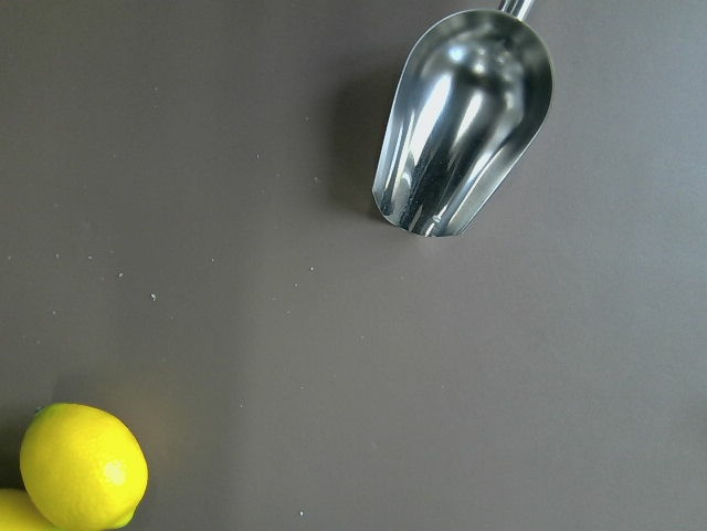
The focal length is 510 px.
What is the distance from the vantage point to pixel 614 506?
0.390m

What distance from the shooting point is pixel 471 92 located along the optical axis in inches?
13.65

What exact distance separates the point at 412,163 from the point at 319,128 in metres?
0.070

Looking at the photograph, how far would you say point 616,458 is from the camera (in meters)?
0.388

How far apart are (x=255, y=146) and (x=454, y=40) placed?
15.0 centimetres

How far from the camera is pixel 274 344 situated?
368mm

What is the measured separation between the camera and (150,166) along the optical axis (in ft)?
1.165

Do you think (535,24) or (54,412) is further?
(535,24)

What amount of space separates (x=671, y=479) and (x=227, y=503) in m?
0.338

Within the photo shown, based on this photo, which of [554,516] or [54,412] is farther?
[554,516]

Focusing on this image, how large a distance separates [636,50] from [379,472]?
0.360 meters

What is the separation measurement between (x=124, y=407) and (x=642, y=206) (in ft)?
1.323

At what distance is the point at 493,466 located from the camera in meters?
0.383

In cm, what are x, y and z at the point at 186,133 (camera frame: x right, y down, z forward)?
(-11.7, -9.1, 35.5)

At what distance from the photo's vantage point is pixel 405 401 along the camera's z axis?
0.376 meters

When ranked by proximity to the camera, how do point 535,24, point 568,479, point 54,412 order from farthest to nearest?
point 568,479 → point 535,24 → point 54,412

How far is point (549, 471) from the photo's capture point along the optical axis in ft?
1.266

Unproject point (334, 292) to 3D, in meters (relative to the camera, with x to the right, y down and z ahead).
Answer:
(-0.015, 0.021, 0.368)

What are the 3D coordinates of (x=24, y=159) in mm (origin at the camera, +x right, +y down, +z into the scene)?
(-227, -71, 350)

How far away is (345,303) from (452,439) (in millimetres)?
130

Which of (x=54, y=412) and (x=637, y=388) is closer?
(x=54, y=412)

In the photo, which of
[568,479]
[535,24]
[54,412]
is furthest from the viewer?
[568,479]

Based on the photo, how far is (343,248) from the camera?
36.6cm
